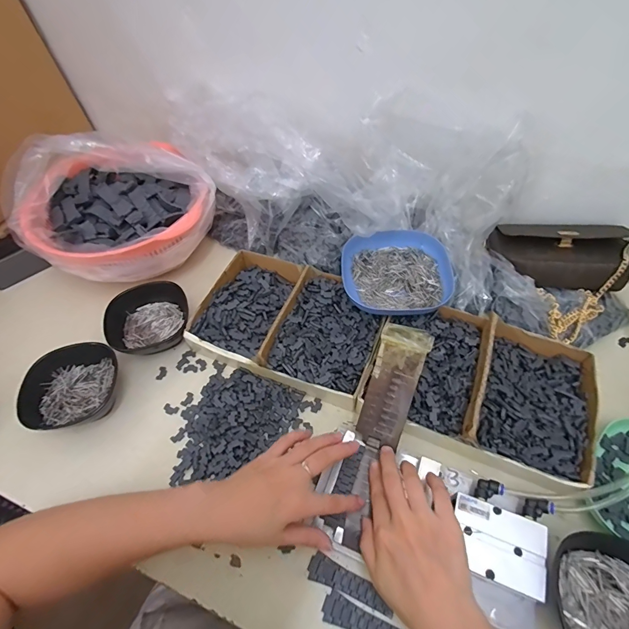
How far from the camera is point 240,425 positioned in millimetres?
432

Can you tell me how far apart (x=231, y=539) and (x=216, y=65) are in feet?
2.116

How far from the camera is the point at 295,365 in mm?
441

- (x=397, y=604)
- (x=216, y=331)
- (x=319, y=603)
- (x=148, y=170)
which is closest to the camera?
(x=397, y=604)

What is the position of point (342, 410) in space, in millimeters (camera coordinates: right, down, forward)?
(35, 119, 456)

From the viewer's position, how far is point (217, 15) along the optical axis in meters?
0.523

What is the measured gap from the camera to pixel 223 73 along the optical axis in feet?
1.936

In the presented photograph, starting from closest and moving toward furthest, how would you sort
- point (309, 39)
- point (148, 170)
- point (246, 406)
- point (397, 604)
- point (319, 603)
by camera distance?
1. point (397, 604)
2. point (319, 603)
3. point (246, 406)
4. point (148, 170)
5. point (309, 39)

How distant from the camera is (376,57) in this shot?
0.648m

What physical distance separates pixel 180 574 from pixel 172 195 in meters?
0.482

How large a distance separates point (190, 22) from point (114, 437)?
57.8cm

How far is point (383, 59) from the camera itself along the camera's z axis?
649mm

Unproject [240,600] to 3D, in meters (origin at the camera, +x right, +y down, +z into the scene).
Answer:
(-0.070, 0.271, 0.348)

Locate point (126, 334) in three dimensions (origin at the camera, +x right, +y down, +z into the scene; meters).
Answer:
(-0.254, 0.027, 0.496)

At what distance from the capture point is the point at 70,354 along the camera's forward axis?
1.551 ft

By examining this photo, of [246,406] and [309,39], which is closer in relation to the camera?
[246,406]

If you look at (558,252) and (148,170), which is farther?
(148,170)

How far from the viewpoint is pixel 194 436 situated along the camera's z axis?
43.5 centimetres

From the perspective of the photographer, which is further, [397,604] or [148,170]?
[148,170]

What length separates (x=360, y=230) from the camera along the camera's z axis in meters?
0.483

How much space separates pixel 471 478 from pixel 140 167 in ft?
1.969

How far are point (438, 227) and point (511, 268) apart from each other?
0.112 metres

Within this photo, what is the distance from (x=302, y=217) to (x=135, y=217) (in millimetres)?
241
